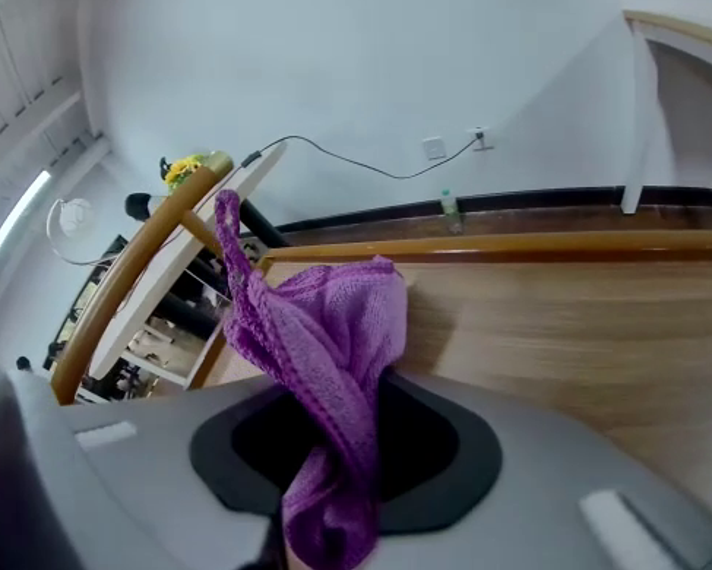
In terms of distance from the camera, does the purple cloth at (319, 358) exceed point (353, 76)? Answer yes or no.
no
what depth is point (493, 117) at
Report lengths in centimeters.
Depth: 54.7 cm.
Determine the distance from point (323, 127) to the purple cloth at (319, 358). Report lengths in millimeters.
It's about 1074 mm.
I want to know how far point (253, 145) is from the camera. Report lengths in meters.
About 1.092 m.
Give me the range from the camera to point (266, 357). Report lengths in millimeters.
Close to 79 mm.
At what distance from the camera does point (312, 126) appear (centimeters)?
Roughly 85.8 cm from the viewpoint.
